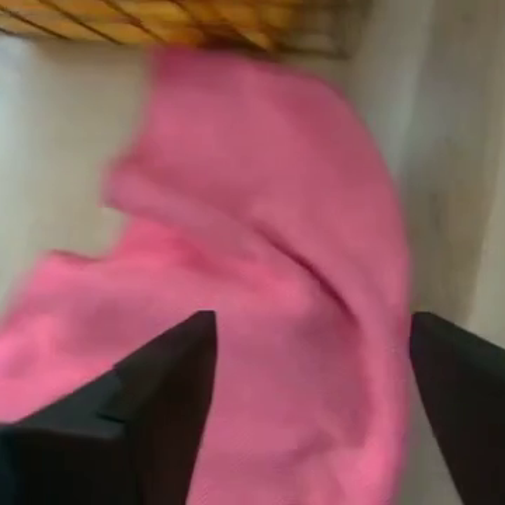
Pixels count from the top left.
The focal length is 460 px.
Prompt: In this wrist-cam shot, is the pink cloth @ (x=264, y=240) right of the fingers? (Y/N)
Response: N

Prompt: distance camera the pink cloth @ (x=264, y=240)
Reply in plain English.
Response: Around 218 millimetres.

